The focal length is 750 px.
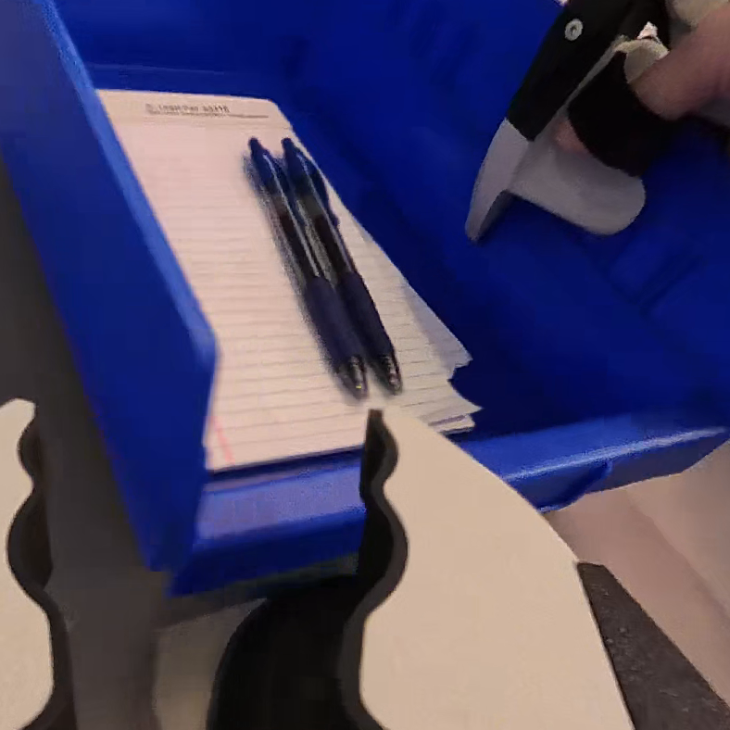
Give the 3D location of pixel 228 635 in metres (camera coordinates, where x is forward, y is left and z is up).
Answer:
(0.224, 0.045, -0.087)

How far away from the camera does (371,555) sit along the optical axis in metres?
0.104

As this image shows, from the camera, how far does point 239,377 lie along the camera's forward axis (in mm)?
265

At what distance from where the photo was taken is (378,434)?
0.121 m

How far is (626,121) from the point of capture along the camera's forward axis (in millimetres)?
280

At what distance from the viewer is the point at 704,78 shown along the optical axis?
0.851 ft

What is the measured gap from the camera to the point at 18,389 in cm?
25.5

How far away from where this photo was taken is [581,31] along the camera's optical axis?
0.275 m

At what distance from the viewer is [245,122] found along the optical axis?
1.245 feet

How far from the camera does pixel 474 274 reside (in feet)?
1.154
